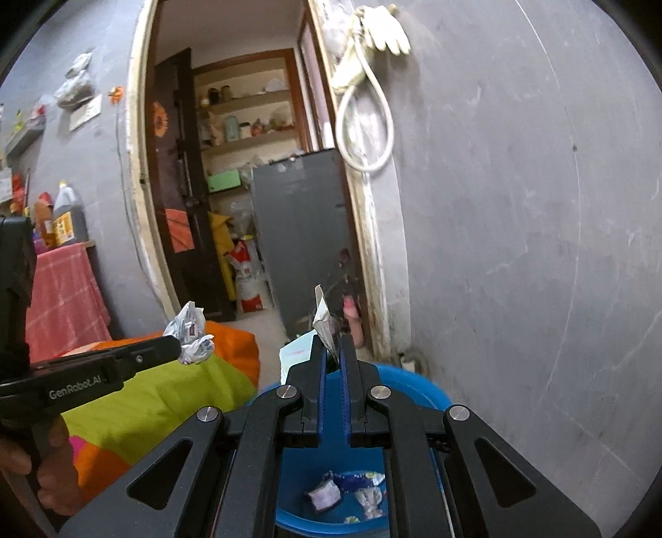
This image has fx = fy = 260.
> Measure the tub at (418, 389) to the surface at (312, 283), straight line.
Around 91.5 cm, point to point.
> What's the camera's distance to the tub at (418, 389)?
Approximately 30.1 cm.
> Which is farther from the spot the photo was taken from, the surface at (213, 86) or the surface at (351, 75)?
The farther one is the surface at (213, 86).
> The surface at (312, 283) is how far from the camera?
About 118.7 cm from the camera.
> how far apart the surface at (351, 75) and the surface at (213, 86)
~181.0 cm
